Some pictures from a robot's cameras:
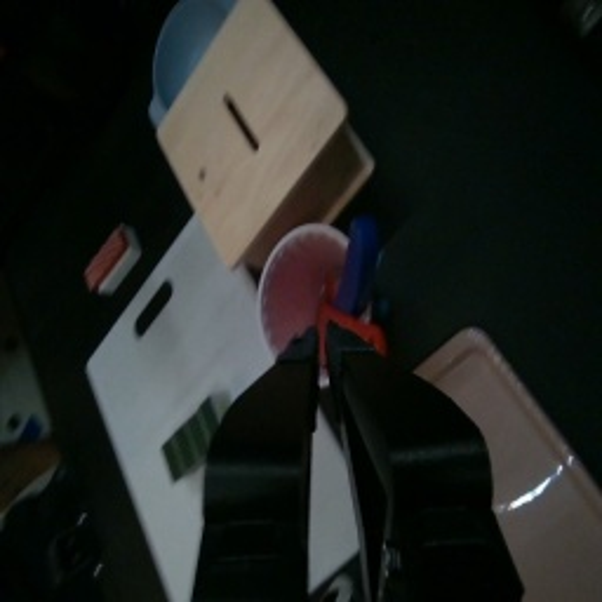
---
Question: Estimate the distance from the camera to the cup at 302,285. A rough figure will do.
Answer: 376 mm.

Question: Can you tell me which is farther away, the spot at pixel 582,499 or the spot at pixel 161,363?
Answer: The spot at pixel 161,363.

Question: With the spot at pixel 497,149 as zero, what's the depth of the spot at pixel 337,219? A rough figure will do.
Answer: 58 mm.

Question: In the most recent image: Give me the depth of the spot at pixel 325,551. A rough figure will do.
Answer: 394 mm.

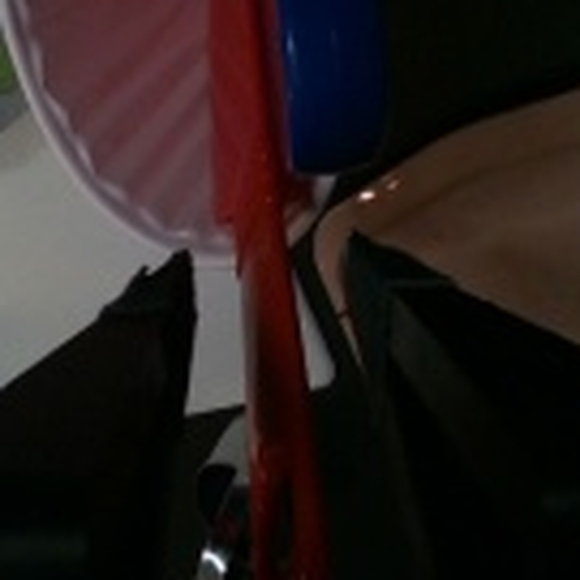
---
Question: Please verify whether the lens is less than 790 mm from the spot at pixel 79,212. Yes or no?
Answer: Yes.

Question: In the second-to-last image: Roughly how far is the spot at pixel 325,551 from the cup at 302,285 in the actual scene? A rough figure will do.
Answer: 216 mm.

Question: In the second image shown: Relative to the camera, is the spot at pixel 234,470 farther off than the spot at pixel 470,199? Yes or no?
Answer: Yes.

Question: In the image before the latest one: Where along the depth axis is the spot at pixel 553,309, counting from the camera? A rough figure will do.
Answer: 334 mm.

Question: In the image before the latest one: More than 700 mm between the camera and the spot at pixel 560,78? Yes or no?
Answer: No.

